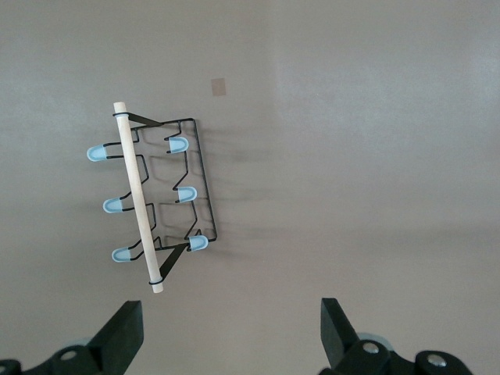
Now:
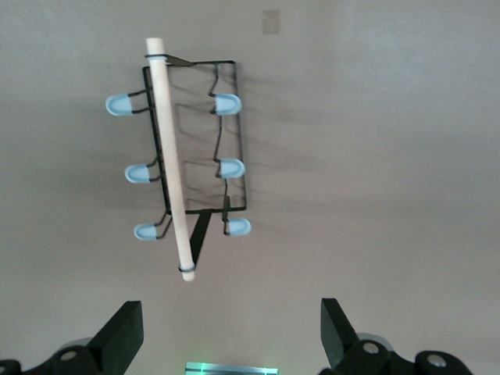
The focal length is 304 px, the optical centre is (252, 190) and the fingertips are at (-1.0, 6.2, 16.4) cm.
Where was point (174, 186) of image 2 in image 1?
[139, 207]
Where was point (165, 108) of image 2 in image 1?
[128, 149]
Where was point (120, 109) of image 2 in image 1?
[98, 156]
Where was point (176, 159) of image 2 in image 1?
[141, 188]
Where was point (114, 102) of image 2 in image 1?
[93, 151]
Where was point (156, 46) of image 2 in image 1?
[120, 107]
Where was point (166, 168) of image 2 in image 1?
[132, 194]
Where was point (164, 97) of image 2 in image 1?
[128, 142]
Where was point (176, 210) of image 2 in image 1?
[143, 229]
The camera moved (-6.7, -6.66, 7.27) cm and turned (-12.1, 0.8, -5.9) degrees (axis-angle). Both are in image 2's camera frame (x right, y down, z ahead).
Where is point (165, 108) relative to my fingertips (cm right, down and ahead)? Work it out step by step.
Match in image 1: (128, 149)
Lens distortion: small
Corrected for the turn = (128, 149) rotated by (12.1, -0.8, 5.9) degrees = (124, 66)
Parallax in y = 66 - 108 = -42 px
Pixels from centre = 66 - 190 = -124 px
Depth = (focal length * move down - pixels from centre * move ahead) / parallax = (304 * (-6.66) - (-124) * 7.27) / (-42) = (-2024.64 - (-901.48)) / (-42) = -1123.16 / (-42) = 26.7 cm
Right of the camera = (x - centre x) * depth / focal length = (165 - 252) * 26.7 / 304 = -7.6 cm
Down from the camera = (y - centre y) * depth / focal length = (108 - 190) * 26.7 / 304 = -7.2 cm
From the fingertips = (right, down, depth) - fingertips = (-7.6, -7.2, 26.7) - (-1.0, 6.2, 16.4) = (-6.6, -13.4, 10.3) cm
Between the fingers? no
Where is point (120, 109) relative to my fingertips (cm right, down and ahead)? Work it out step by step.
Match in image 1: (98, 156)
Lens distortion: small
Corrected for the turn = (98, 156) rotated by (12.1, -0.8, 5.9) degrees = (92, 71)
Parallax in y = 71 - 109 = -38 px
Pixels from centre = 71 - 190 = -119 px
Depth = (focal length * move down - pixels from centre * move ahead) / parallax = (304 * (-6.66) - (-119) * 7.27) / (-38) = (-2024.64 - (-865.13)) / (-38) = -1159.51 / (-38) = 30.5 cm
Right of the camera = (x - centre x) * depth / focal length = (120 - 252) * 30.5 / 304 = -13.2 cm
Down from the camera = (y - centre y) * depth / focal length = (109 - 190) * 30.5 / 304 = -8.1 cm
From the fingertips = (right, down, depth) - fingertips = (-13.2, -8.1, 30.5) - (-1.0, 6.2, 16.4) = (-12.2, -14.3, 14.1) cm
Between the fingers? no
